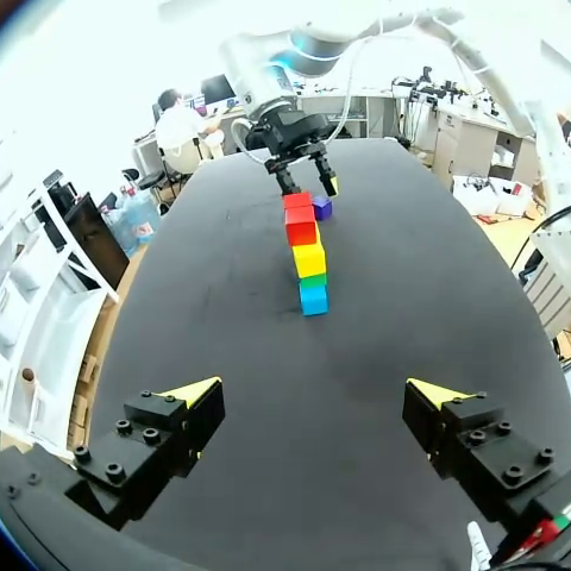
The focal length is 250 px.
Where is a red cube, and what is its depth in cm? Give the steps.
Pixel: (299, 219)
Opposite edges: (285, 228), (314, 224)
Apparent span = sqrt((314 - 285)^2 + (228 - 224)^2) = 29 px
Actual span: about 3.0 cm
Depth = focal length * actual span / apparent span = 250 * 3.0 / 29 = 25.9 cm
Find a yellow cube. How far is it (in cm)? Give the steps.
Pixel: (309, 256)
Opposite edges: (293, 257), (323, 250)
Apparent span = sqrt((323 - 293)^2 + (257 - 250)^2) = 31 px
Actual span: about 3.2 cm
Depth = focal length * actual span / apparent span = 250 * 3.2 / 31 = 25.8 cm
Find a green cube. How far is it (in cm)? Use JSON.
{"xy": [318, 280], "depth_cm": 28.5}
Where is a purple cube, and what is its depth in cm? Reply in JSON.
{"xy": [322, 205], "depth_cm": 42.0}
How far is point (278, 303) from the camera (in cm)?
33.0
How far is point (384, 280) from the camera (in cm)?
34.1
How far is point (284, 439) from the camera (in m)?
0.220
